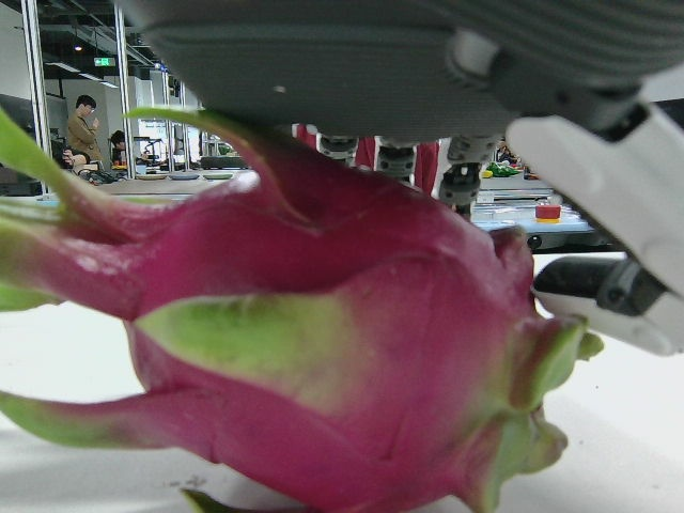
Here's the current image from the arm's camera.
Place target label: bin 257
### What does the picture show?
A close-up of a pink dragon fruit with green-tipped scales by a robotic gripper, with a busy indoor room behind it.

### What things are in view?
A dragon fruit, grey and white robotic gripper parts, a white surface, a small red and yellow object, metal poles, a green sign and people in the background.

### The dragon fruit @ (321, 362) — depth? Report lengths in centimeters. Round it. Digits only.
9

### How much farther off is point (312, 112) than point (351, 55)? Report lengths in centimeters. Round it. Digits only.
2

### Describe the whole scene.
A large pink fruit with green tips fills the foreground above a white surface, with grey and white gripper parts above and to the right of it. Behind it is an indoor workspace with tables, shiny metal poles and a lit green sign. A person in a tan top stands at the left in the background.

### Estimate the real-world distance between point (187, 80) and the dragon fruit @ (321, 362). Report lengths in centimeters. Round it. Digits only.
6

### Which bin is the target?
The target is bin 257.

